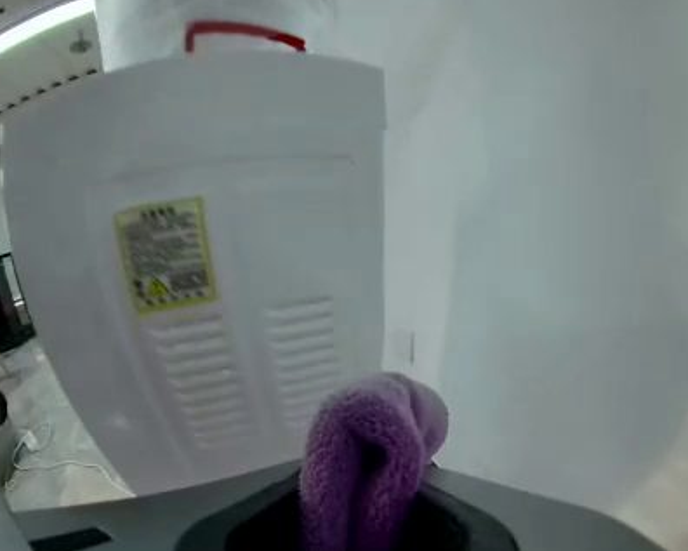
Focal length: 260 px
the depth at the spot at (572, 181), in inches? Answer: The camera is 10.5 in from the spot at (572, 181).
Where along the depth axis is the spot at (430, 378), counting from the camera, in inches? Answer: Its depth is about 23.4 in.
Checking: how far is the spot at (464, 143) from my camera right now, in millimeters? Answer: Maybe 428 mm.
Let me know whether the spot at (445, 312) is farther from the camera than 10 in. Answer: yes
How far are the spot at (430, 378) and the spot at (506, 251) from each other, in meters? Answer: Close to 0.368 m.
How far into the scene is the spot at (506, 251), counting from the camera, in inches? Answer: I'd estimate 14.9 in.
